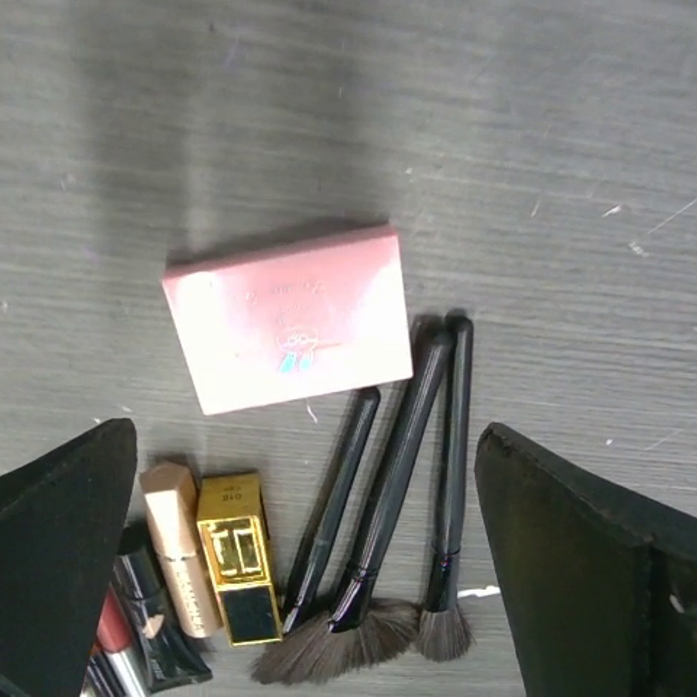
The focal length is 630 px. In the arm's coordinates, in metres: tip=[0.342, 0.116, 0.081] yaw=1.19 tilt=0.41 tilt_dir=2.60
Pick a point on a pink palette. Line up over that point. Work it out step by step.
Pink palette: at (288, 312)
Spot straight below the gripper: (290, 329)
Gap right in the image ≈ 0.000 m
Gap up in the image ≈ 0.006 m
Image right, in the arm's axes = (cos(yaw), sin(yaw)) = (cos(1.19), sin(1.19)) = (0.372, 0.928)
Image up, in the arm's axes = (-sin(yaw), cos(yaw)) = (-0.928, 0.372)
Move = gap right × image right + gap up × image up = 0.000 × (0.372, 0.928) + 0.006 × (-0.928, 0.372) = (-0.006, 0.002) m
Target = tip + move = (0.342, 0.116) + (-0.006, 0.002) = (0.336, 0.118) m
Length of the move = √((-0.006)² + 0.002²) = 0.006 m
Lined up before moving (within 0.02 m)? 0.006 < 0.02, so yes
